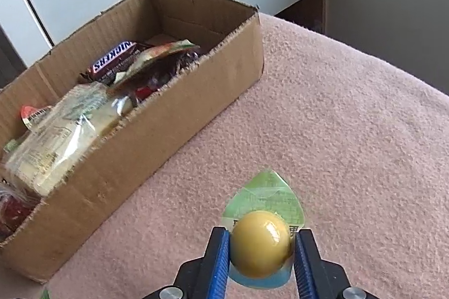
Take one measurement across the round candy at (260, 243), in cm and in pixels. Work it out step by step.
Actual span ≈ 2.7 cm
Edges: (260, 210), (260, 278)
Apparent span = 278 − 210 = 68 px
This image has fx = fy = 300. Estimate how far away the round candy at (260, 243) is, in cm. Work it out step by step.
Depth = focal length × actual span ÷ apparent span = 300 × 2.7 ÷ 68 = 11.9 cm
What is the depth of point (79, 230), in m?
0.170
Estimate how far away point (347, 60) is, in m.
0.254
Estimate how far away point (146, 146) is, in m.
0.183
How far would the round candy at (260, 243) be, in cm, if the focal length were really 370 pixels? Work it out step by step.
Depth = focal length × actual span ÷ apparent span = 370 × 2.7 ÷ 68 = 14.7 cm
